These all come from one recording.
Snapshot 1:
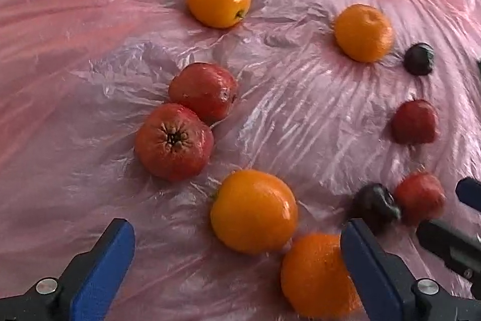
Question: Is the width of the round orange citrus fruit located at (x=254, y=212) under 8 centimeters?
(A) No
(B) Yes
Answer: (B) Yes

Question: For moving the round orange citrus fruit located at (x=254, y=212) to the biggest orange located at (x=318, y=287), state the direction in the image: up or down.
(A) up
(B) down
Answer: (B) down

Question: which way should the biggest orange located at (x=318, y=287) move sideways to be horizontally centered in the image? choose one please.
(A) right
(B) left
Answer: (B) left

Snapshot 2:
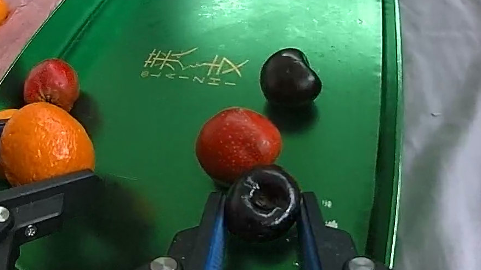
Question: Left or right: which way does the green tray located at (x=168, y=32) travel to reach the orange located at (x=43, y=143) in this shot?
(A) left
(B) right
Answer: (A) left

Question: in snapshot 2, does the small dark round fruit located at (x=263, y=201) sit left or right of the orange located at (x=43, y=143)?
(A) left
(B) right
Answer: (B) right

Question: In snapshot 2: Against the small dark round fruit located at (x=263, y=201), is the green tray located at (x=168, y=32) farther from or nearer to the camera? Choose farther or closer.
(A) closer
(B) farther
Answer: (B) farther

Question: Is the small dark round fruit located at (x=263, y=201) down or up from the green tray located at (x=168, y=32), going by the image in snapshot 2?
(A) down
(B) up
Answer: (A) down

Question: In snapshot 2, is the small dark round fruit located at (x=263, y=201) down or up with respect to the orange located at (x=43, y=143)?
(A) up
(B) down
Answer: (B) down

